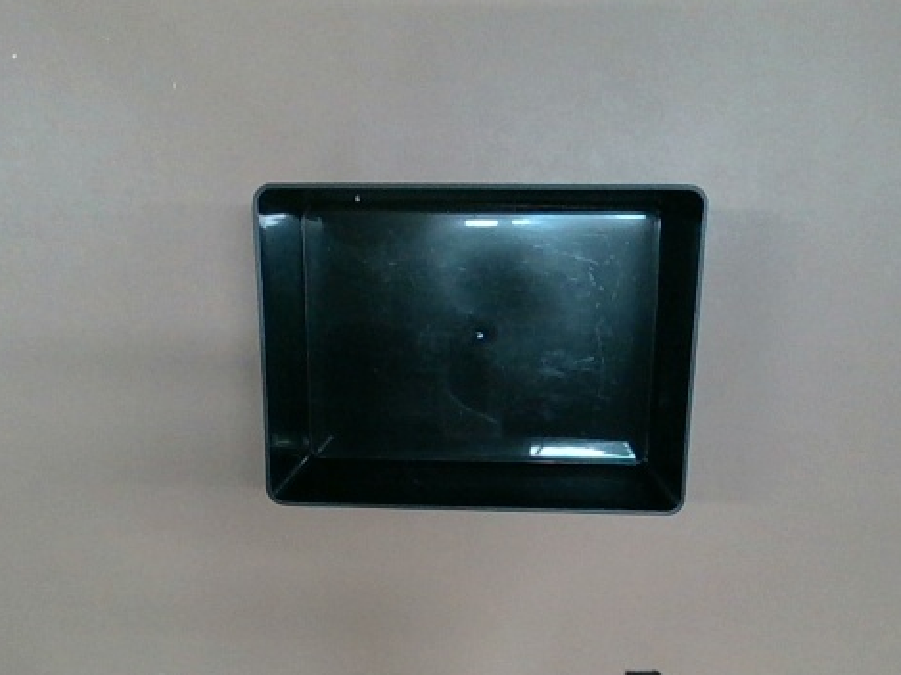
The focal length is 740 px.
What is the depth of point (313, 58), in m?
0.600
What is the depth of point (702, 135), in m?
0.593
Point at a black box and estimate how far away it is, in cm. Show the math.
Location: (480, 196)
Edges: (262, 347), (692, 350)
Apparent span = √((692 - 262)² + (350 - 347)²) = 430 px
Physical span ≈ 32.6 cm
Depth = focal length · physical span / apparent span = 740 · 32.6 / 430 = 56.1 cm
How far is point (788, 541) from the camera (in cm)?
66.0
